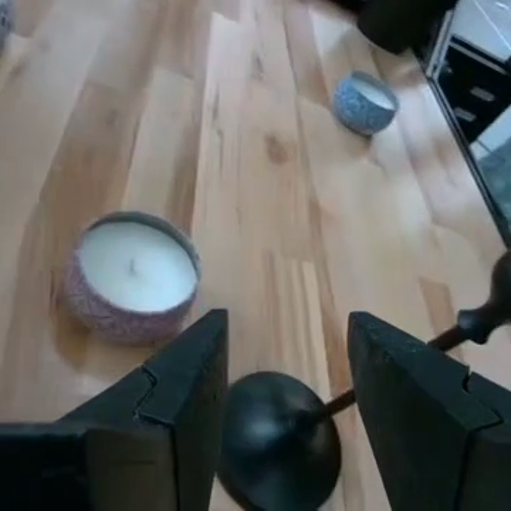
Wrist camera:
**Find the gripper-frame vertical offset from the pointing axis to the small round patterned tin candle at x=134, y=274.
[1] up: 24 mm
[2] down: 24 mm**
2

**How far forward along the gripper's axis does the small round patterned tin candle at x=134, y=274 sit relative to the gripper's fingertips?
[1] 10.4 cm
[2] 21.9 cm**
1

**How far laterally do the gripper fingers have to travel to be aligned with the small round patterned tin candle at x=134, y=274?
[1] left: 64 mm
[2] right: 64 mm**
1

